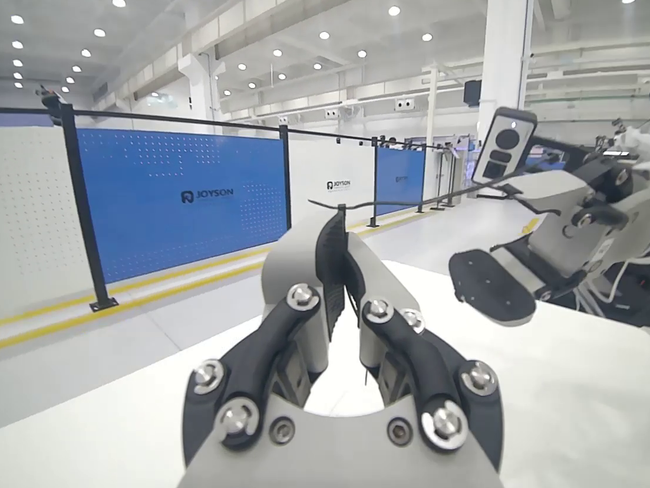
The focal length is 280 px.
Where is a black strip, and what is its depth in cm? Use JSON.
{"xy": [68, 115], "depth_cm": 143.0}
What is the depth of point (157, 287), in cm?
193.6
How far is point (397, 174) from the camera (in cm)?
397.7
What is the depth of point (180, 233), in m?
2.031
